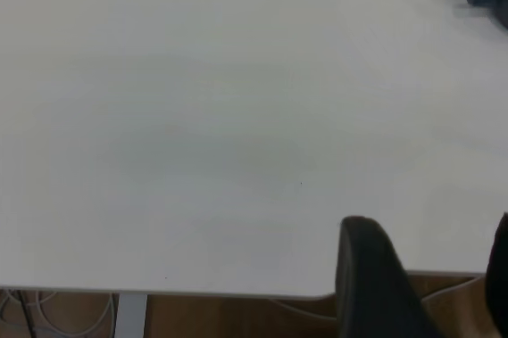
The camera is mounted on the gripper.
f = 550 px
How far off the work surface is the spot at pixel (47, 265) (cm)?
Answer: 0.0 cm
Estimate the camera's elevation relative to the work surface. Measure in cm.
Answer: 45.3 cm
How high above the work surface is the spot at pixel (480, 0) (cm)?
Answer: 1.8 cm
